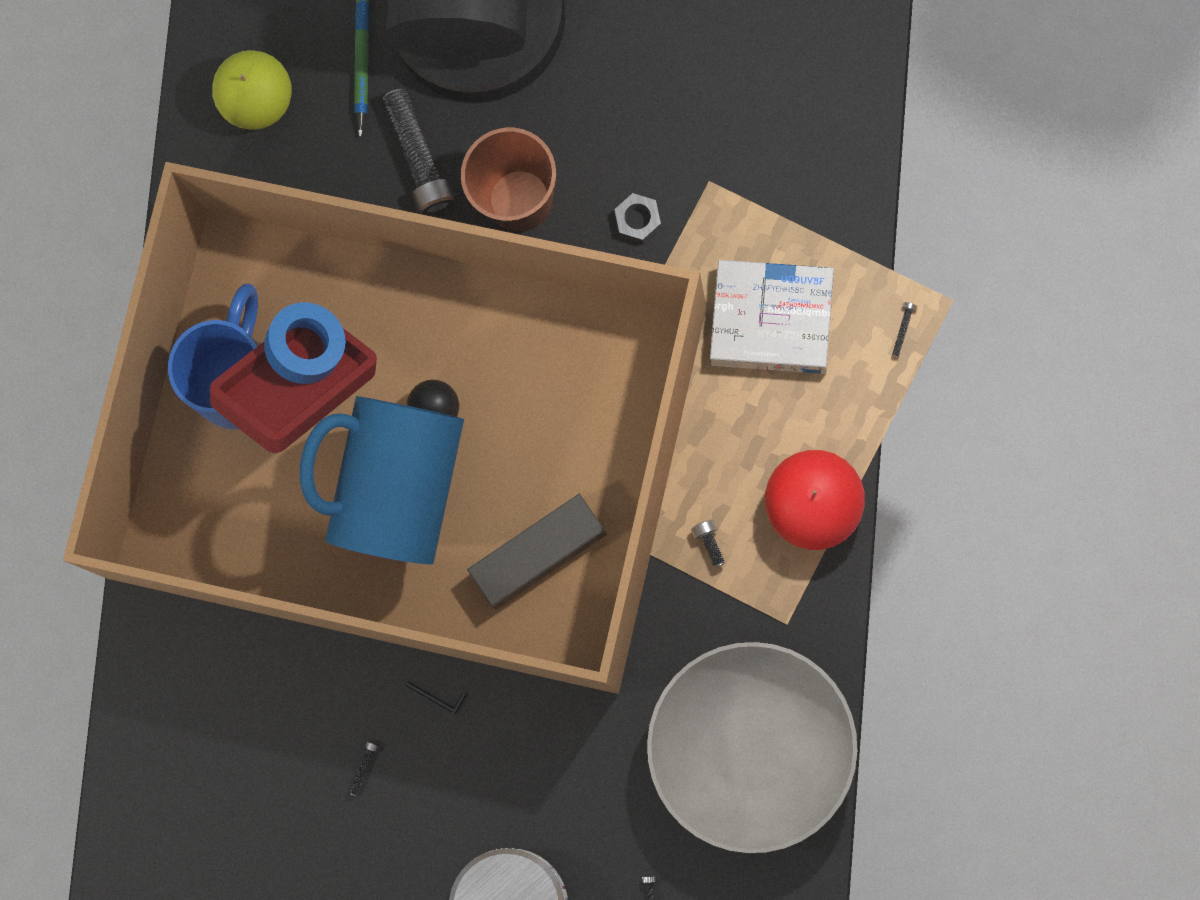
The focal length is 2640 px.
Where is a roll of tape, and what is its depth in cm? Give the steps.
Location: (311, 321)
Opposite edges: (287, 378), (322, 307)
Size in pixels = √((322 - 287)² + (378 - 307)²) = 79 px
True size ≈ 6.0 cm
Distance = focal length × true size / size in pixels = 2640 × 6.0 / 79 = 200.5 cm
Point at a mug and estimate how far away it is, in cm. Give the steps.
Location: (387, 479)
Opposite edges: (358, 551), (390, 402)
Size in pixels = √((390 - 358)² + (551 - 402)²) = 152 px
True size ≈ 10.9 cm
Distance = focal length × true size / size in pixels = 2640 × 10.9 / 152 = 189.3 cm
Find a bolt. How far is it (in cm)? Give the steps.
Location: (709, 540)
Opposite edges: (701, 522), (719, 565)
Size in pixels = √((719 - 701)² + (565 - 522)²) = 47 px
True size ≈ 3.5 cm
Distance = focal length × true size / size in pixels = 2640 × 3.5 / 47 = 196.6 cm
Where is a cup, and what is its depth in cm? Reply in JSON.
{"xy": [510, 178], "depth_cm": 202.4}
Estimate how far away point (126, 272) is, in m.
2.682
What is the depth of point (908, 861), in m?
2.529
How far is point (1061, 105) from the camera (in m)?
2.632
